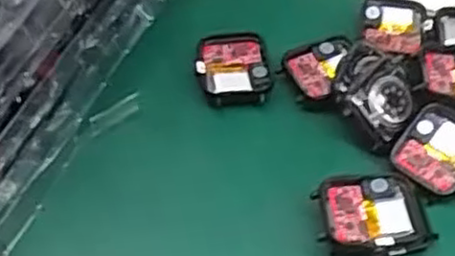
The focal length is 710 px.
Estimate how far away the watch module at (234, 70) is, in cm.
37.3
